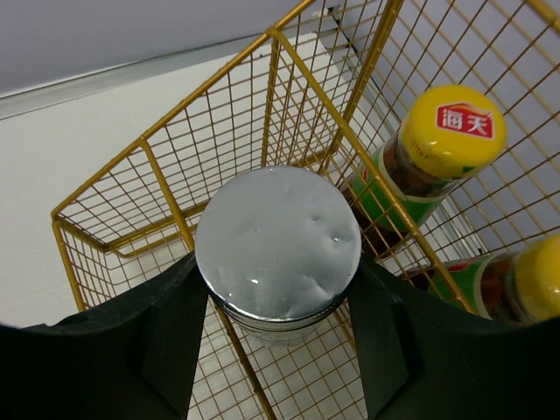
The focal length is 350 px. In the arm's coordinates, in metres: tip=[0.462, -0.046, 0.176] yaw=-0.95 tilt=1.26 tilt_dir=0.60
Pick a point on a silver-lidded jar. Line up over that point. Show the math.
Silver-lidded jar: at (278, 241)
Spot straight below the gripper: (277, 256)
Error right in the image: about -0.001 m
Error up in the image: about -0.005 m (as if seen from straight overhead; perspective puts the point's pixel above the landing spot)
Image right, in the arm's axes = (cos(yaw), sin(yaw)) = (cos(-0.95), sin(-0.95)) = (0.582, -0.813)
Image up, in the arm's axes = (-sin(yaw), cos(yaw)) = (0.813, 0.582)
Move = error right * image right + error up * image up = -0.001 * (0.582, -0.813) + (-0.005) * (0.813, 0.582) = (-0.005, -0.002) m
Target = tip + move = (0.462, -0.046) + (-0.005, -0.002) = (0.457, -0.048) m
Length of the move = sqrt((-0.005)^2 + (-0.002)^2) = 0.005 m
Lined up already (within 0.02 m)? 0.005 < 0.02, so yes
